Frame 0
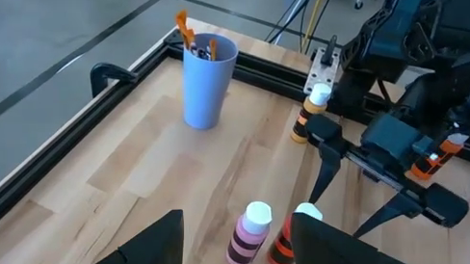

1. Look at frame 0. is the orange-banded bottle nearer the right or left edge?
Right
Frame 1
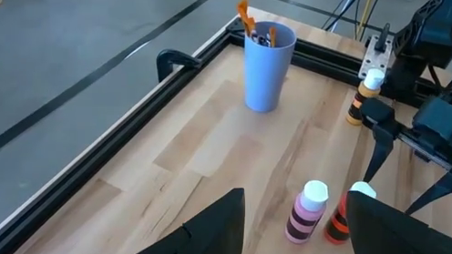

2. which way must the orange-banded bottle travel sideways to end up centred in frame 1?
Left
